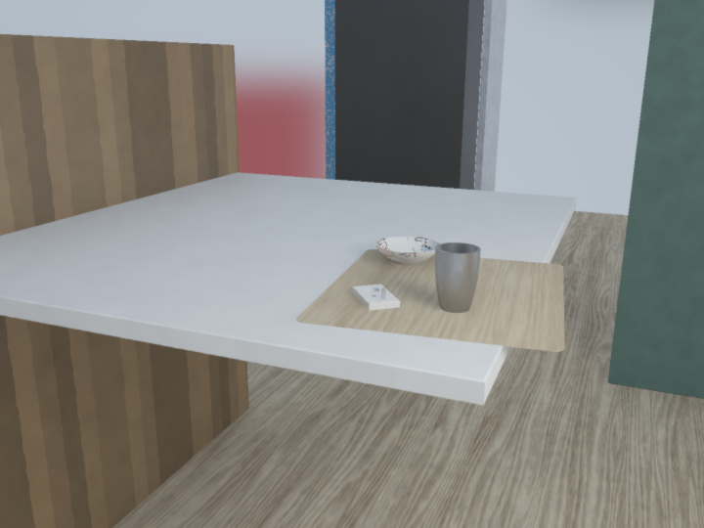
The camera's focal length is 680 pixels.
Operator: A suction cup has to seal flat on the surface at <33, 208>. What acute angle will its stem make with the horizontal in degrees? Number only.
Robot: 0
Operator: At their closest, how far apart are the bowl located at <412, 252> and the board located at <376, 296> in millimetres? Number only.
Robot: 99
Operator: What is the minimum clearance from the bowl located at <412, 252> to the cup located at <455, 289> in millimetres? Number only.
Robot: 139
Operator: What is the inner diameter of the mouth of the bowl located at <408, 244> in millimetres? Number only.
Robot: 99
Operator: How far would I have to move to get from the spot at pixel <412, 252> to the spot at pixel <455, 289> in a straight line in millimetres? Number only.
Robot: 191
